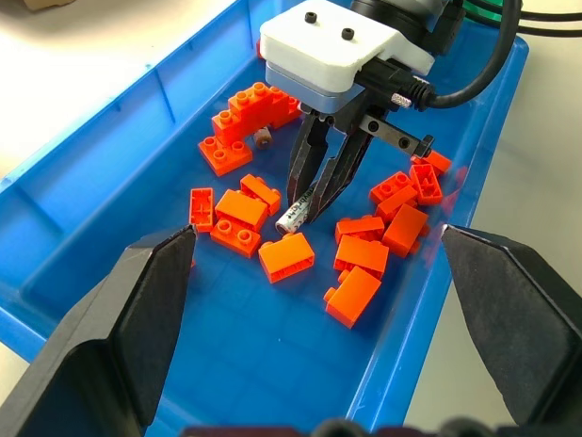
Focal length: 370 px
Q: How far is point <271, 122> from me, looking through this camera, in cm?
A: 28.3
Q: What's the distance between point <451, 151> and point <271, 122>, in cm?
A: 13.9
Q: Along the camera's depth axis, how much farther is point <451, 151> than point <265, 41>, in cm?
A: 12.4
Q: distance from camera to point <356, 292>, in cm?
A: 20.6
